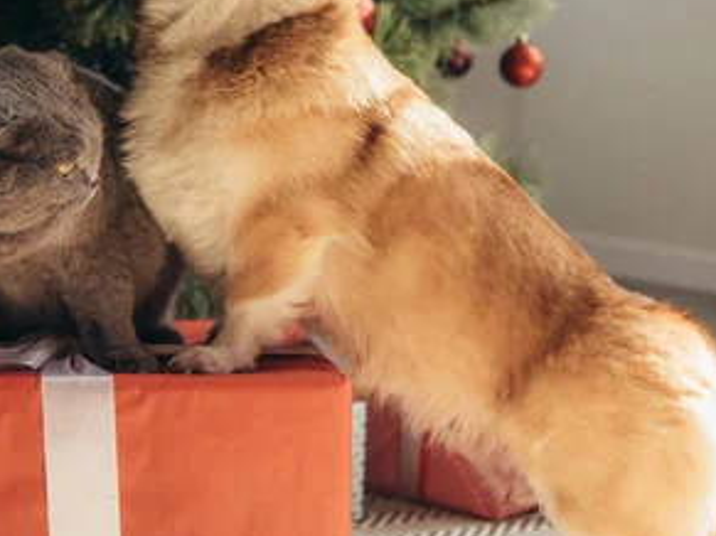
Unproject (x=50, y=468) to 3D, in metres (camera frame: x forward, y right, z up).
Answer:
(1.19, -0.27, -0.17)

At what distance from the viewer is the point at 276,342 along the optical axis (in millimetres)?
1357

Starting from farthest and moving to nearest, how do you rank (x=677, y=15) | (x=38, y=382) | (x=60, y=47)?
1. (x=677, y=15)
2. (x=60, y=47)
3. (x=38, y=382)

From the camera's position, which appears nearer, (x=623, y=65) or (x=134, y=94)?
(x=134, y=94)

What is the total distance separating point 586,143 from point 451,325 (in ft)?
8.50

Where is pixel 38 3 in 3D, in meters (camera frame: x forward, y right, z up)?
(1.86, -0.43, 0.36)

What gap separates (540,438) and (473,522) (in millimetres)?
538

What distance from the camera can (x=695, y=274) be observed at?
3508 millimetres

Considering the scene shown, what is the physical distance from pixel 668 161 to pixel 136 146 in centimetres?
248

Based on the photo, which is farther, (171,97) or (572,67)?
(572,67)

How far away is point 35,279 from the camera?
1292 mm

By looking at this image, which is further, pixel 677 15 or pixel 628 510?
pixel 677 15

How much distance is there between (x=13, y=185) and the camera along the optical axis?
3.79 feet

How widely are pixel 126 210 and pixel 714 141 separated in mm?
2392

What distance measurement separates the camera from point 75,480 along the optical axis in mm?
1199

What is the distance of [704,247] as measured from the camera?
3.50 metres

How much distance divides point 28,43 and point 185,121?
2.32ft

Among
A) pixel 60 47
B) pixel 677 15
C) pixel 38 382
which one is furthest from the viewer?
pixel 677 15

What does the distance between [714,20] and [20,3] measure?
203cm

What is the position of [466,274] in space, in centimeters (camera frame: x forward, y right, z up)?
(128, 10, -1)

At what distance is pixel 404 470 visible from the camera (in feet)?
6.17

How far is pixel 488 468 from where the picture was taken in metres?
1.36

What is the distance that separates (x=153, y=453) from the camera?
1.21 meters
